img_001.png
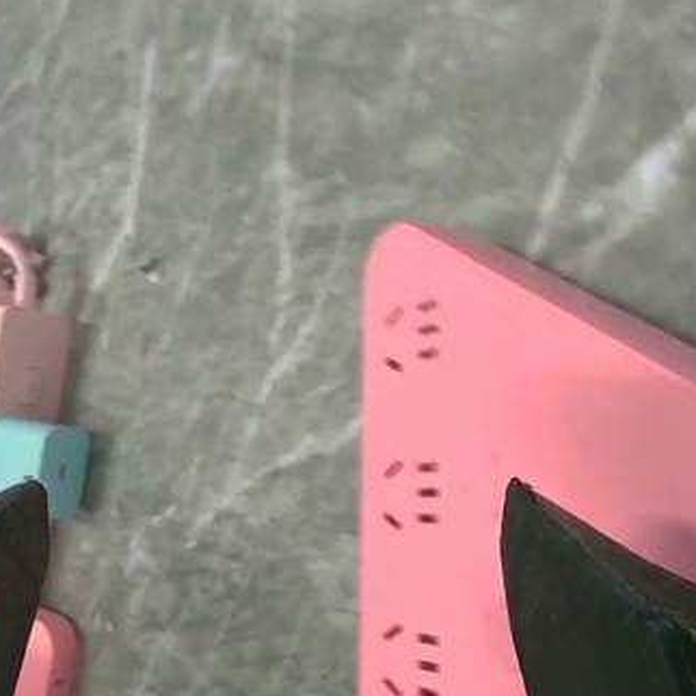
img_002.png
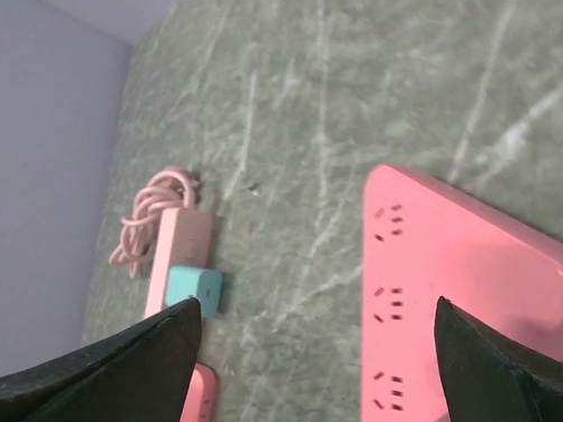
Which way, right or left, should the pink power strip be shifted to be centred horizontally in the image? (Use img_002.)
right
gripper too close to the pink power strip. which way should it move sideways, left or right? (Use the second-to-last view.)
right
